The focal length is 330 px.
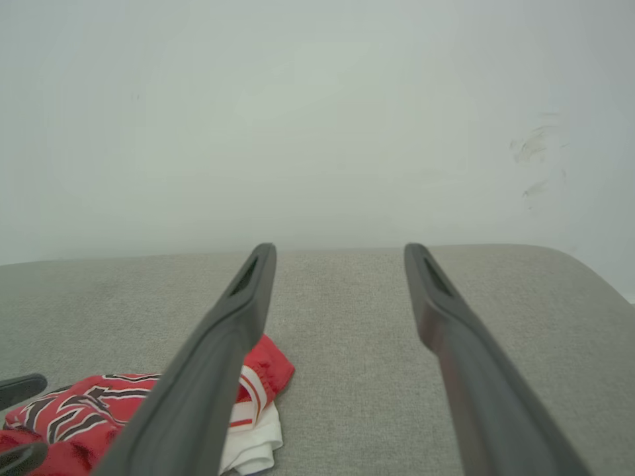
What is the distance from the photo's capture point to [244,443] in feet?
0.837

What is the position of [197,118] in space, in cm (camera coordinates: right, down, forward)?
(-22.5, -22.5, 61.6)

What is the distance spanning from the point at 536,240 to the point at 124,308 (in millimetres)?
751

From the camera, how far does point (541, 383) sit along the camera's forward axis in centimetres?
27.5

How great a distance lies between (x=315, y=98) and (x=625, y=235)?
0.696m

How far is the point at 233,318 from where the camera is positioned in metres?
0.081

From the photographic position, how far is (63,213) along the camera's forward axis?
0.755m

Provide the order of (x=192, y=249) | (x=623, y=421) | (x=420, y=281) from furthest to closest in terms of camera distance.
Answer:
(x=192, y=249) → (x=623, y=421) → (x=420, y=281)

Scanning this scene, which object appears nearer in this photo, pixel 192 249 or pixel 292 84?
pixel 292 84

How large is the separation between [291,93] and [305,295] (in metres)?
0.370

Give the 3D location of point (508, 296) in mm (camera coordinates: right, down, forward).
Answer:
(231, 71, 377)

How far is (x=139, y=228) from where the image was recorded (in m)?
0.749

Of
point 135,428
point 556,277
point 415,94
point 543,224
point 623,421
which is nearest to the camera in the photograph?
point 135,428

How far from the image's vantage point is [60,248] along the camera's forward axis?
80.6 centimetres

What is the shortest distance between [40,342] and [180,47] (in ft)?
1.624

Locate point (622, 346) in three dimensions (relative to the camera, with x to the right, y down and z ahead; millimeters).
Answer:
(309, 111, 302)

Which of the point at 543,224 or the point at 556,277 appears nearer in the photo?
the point at 556,277

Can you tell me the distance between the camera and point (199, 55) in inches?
22.19

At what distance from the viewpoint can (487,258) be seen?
0.456 m

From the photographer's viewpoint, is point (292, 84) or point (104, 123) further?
point (104, 123)

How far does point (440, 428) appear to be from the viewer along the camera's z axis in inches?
9.90

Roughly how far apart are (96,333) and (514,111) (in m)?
0.711

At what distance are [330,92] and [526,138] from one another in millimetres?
365
